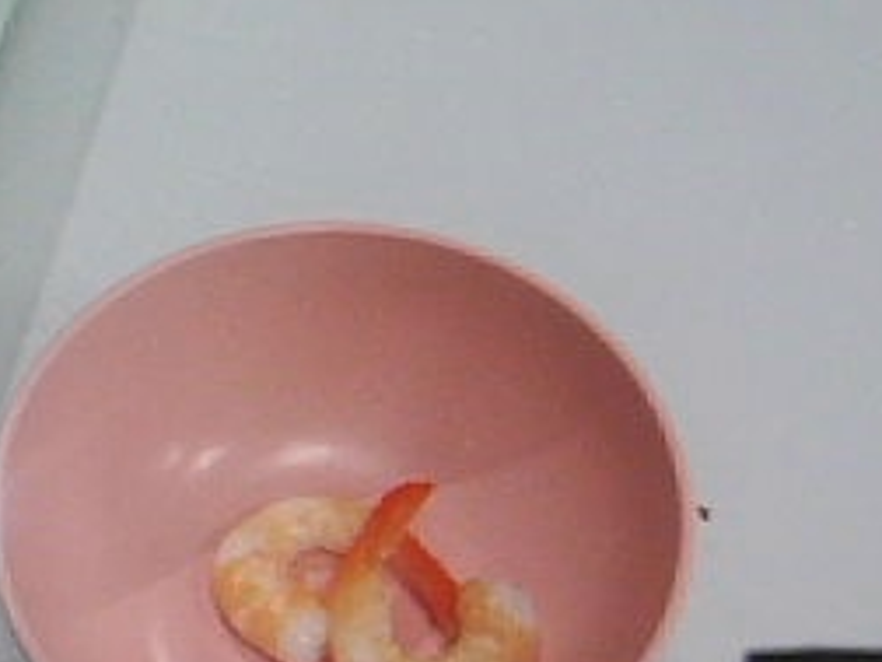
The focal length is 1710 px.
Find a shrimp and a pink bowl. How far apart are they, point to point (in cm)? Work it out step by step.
Shrimp: pixel (271, 600), depth ≈ 35.8 cm
Pink bowl: pixel (271, 366), depth ≈ 37.4 cm
Difference in the image plane ≈ 4.9 cm
Depth difference = 37.4 - 35.8 = 1.6 cm
Straight-line distance = sqrt(difference in the image plane^2 + depth difference^2) = sqrt(4.9^2 + 1.6^2) = 5.2 cm
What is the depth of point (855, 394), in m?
0.410
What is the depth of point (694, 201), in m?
0.450
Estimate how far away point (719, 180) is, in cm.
45.4
